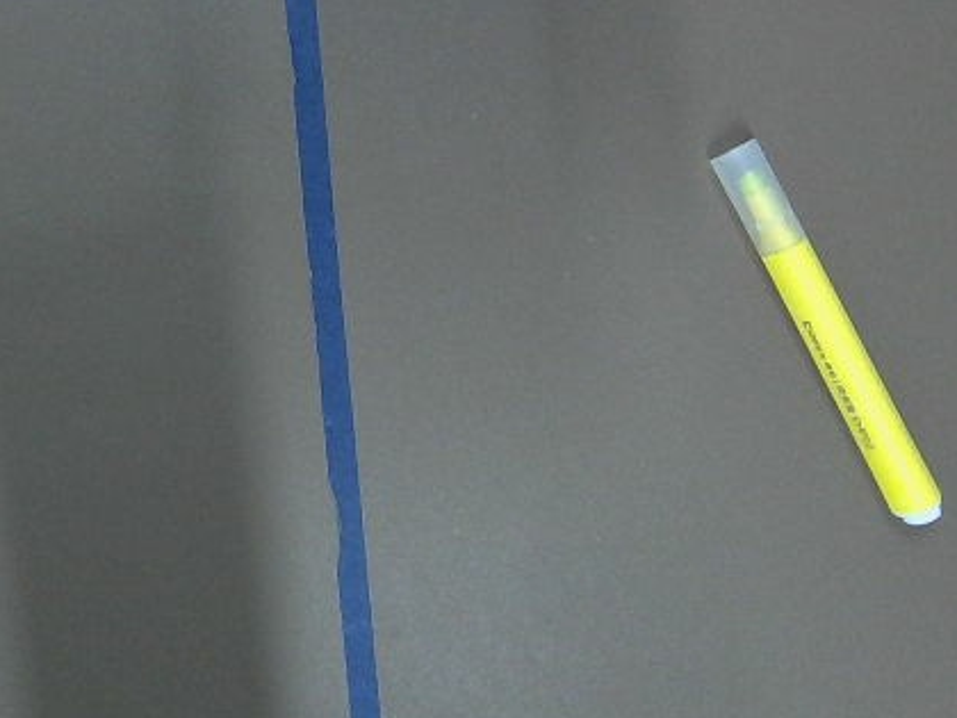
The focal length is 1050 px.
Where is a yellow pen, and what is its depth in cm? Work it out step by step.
Location: (832, 343)
Edge pixels: (732, 148), (926, 523)
Apparent span = sqrt((926 - 732)**2 + (523 - 148)**2) = 422 px
True span ~ 13.5 cm
Distance from the camera = focal length * true span / apparent span = 1050 * 13.5 / 422 = 33.6 cm
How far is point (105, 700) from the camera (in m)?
0.362
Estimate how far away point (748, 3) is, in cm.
34.1
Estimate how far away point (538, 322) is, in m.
0.349
